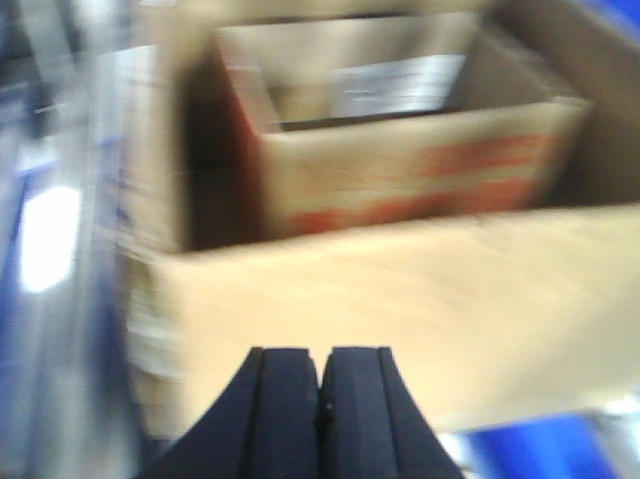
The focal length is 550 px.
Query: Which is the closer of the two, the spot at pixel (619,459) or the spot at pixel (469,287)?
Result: spot at pixel (469,287)
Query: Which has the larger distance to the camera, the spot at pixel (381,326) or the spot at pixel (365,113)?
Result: spot at pixel (365,113)
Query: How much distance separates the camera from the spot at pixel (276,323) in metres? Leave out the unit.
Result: 0.24
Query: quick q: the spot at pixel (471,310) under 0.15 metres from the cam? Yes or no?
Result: No.
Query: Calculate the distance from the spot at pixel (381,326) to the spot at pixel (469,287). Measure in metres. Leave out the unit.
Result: 0.04
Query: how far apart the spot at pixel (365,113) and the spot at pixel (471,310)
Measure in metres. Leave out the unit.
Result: 0.23
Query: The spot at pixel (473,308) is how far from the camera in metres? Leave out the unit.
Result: 0.26
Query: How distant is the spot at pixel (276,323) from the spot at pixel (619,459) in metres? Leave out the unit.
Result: 0.24
